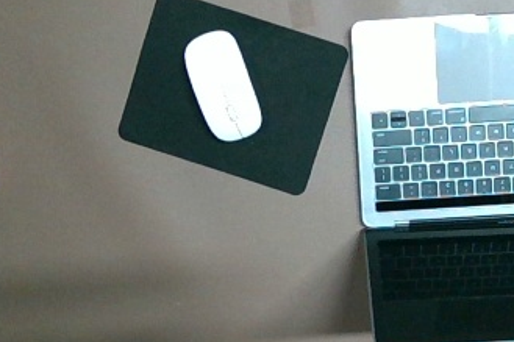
If fog creeps into the image from the bottom edge, which of the laptop or the white mouse is swallowed first?
the laptop

If a cloth is pulled across the picture starting from the left edge, which gets covered first: the white mouse or the laptop?
the white mouse

A person faces the camera. To push the laptop toward the white mouse, which way should they slide it, their left or right?
right

A scan reads the image's pixels row by row starting from the top. Which does it reach first, the laptop or the white mouse?
the white mouse

